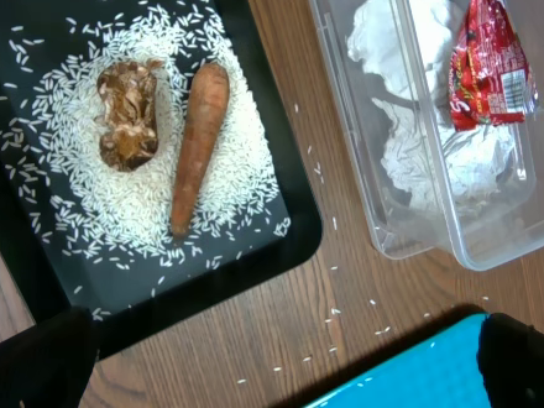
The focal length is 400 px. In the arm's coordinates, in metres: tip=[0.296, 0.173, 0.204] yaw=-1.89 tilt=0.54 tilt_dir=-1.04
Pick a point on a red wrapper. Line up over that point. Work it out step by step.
Red wrapper: at (490, 67)
Spot straight below the gripper: (183, 220)
Offset right in the picture: about 0.245 m
Offset up in the picture: about 0.121 m
Picture right, in the arm's axes = (cos(yaw), sin(yaw)) = (cos(-1.89), sin(-1.89)) = (-0.314, -0.949)
Picture up, in the arm's axes = (-sin(yaw), cos(yaw)) = (0.949, -0.314)
Move = offset right * picture right + offset up * picture up = 0.245 * (-0.314, -0.949) + 0.121 * (0.949, -0.314) = (0.038, -0.270) m
Goal = tip + move = (0.296, 0.173) + (0.038, -0.270) = (0.334, -0.097) m
Length of the move = sqrt(0.038^2 + (-0.270)^2) = 0.273 m
Lined up before the move (within 0.02 m)? 0.273 >= 0.02, so no
